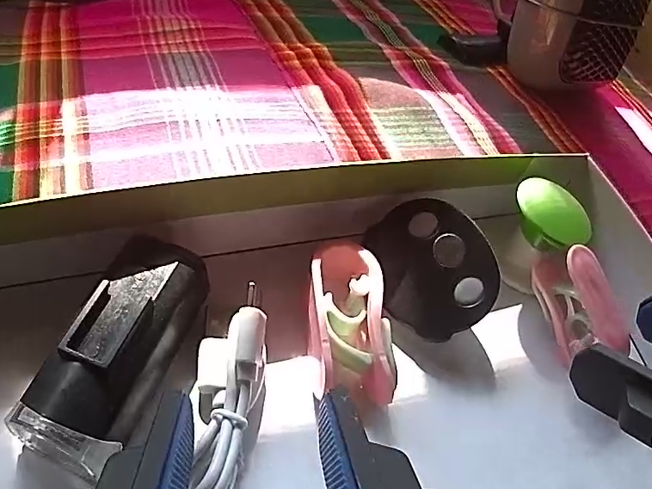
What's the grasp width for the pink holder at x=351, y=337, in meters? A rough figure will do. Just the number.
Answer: 0.02
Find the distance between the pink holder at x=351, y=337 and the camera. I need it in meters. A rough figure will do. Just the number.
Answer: 0.14
